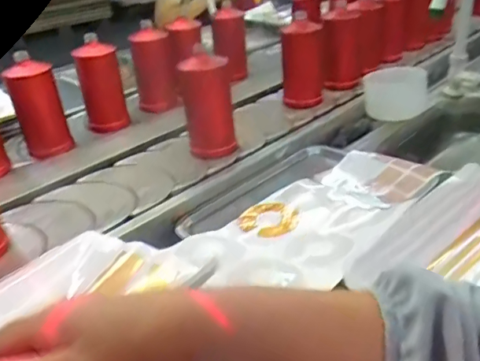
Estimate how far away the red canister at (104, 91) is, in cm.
97.5
